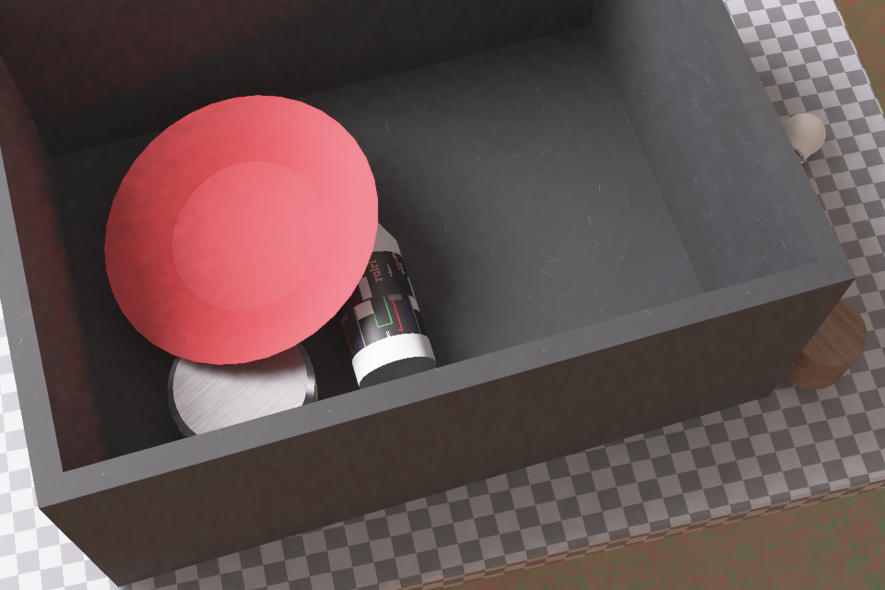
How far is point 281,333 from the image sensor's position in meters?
0.73

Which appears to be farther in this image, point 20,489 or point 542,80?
point 542,80

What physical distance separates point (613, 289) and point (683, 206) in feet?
0.22

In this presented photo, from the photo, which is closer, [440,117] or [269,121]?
[269,121]

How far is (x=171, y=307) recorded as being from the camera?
2.489 feet

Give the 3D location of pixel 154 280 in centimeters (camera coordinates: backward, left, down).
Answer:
(-76.7, 17.2, -0.9)

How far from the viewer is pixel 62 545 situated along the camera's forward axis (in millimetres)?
737

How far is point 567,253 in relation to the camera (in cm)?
81.7

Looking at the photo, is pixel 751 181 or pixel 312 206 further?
pixel 312 206

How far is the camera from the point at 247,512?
26.50 inches

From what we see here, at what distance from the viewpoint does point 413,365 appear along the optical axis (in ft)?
2.46

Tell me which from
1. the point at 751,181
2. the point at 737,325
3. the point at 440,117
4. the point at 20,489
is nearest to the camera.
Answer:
the point at 737,325

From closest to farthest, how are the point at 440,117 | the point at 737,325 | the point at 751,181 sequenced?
the point at 737,325
the point at 751,181
the point at 440,117

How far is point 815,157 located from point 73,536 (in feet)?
1.73

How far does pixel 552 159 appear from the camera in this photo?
84.5 centimetres

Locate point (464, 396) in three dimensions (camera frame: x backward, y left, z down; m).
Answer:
(-0.612, -0.010, 0.048)

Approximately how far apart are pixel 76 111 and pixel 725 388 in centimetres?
43.0

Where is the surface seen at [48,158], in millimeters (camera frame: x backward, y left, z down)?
(-821, 252, -87)

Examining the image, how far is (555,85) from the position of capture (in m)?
0.87

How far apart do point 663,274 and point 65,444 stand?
388 millimetres

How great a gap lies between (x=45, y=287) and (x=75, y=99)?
0.17m

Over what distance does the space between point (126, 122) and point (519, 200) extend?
0.847ft

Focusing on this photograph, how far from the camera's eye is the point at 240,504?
2.158 feet
